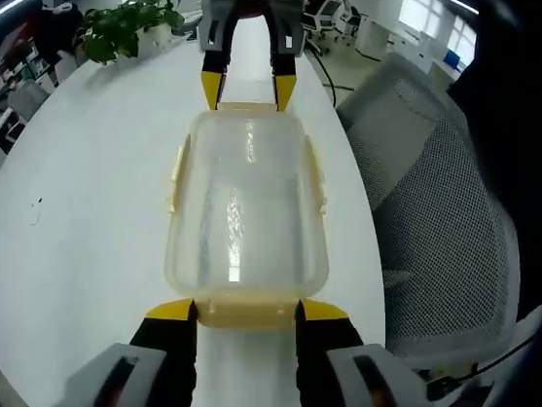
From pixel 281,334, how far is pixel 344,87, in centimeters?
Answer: 245 centimetres
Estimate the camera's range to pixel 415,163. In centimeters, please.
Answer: 24 centimetres
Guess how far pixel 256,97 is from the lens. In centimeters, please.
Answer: 36 centimetres
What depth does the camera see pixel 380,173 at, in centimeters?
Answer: 29 centimetres
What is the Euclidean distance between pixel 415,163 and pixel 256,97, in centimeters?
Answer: 30 centimetres
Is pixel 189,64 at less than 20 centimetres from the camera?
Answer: nope
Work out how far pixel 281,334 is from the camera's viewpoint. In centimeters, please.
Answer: 18 centimetres
